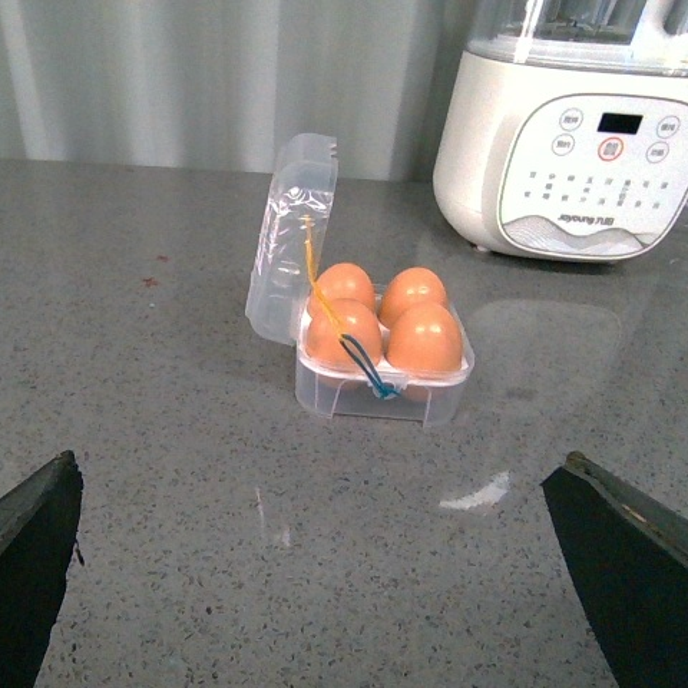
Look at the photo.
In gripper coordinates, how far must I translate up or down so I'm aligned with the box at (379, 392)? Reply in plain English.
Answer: You'd move 101 mm down.
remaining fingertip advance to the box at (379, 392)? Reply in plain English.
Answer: About 176 mm, forward only.
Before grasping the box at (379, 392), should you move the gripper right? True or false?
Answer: true
